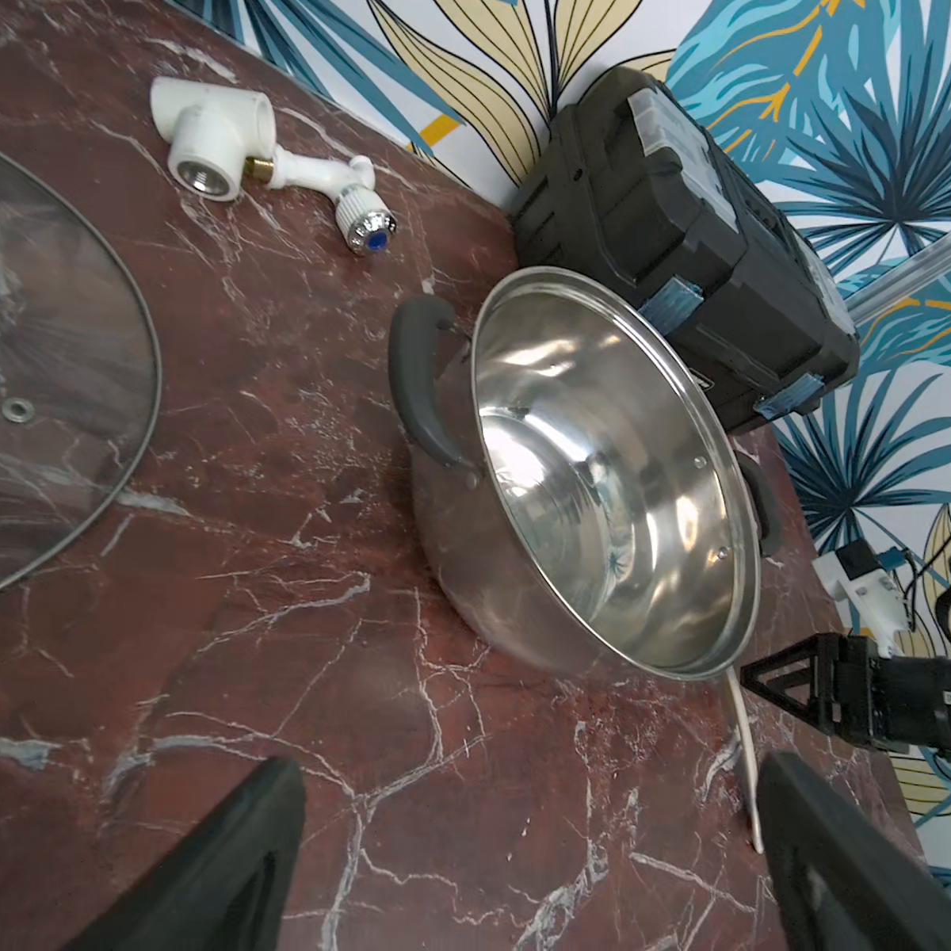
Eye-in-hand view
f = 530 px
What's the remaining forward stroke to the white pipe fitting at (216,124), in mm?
roughly 307 mm

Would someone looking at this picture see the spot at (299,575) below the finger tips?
no

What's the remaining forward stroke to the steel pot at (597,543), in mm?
roughly 320 mm

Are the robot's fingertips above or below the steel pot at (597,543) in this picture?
below

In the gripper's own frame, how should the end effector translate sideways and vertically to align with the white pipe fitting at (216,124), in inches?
left by 7.3 in; up by 4.7 in

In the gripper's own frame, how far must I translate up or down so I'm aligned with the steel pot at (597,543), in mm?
down by 168 mm

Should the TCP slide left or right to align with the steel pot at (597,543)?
right

